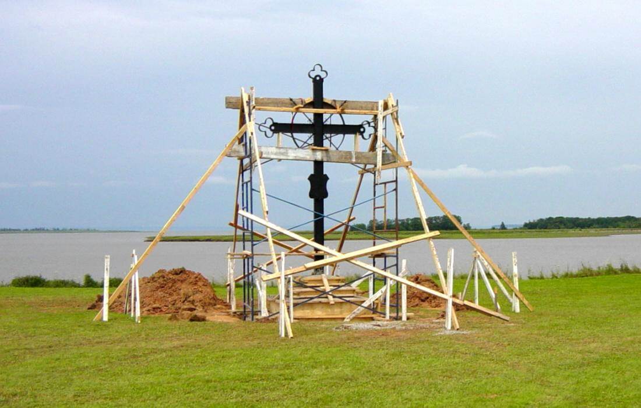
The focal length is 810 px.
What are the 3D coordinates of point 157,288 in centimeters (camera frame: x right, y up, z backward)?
(-428, -223, -2134)

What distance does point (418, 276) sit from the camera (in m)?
23.8

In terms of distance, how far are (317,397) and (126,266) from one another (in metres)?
55.7

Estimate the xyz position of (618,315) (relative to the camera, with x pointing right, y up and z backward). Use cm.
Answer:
(624, -233, -1702)

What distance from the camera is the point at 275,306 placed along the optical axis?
18250 mm

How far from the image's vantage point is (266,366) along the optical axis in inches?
441

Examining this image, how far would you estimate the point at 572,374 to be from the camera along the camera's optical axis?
10.6 metres

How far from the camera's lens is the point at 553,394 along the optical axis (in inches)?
375

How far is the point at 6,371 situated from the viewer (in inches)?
440

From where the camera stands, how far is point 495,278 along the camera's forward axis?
57.9 feet

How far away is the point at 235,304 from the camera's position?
66.2 feet

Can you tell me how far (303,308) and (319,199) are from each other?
2893mm

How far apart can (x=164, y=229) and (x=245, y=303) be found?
239cm

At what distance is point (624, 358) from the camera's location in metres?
11.6

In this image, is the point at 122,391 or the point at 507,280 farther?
the point at 507,280

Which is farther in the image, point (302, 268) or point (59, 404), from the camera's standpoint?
point (302, 268)

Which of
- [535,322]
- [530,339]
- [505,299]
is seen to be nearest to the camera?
[530,339]

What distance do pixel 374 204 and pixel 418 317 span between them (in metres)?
3.08

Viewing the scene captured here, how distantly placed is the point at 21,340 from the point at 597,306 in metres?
12.7

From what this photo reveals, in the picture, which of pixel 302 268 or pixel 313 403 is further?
pixel 302 268

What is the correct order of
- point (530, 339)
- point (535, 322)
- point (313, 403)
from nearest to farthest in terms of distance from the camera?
point (313, 403), point (530, 339), point (535, 322)

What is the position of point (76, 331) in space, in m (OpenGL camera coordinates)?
(-4.61, -2.41, -15.35)

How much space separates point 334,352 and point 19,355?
4.85 m
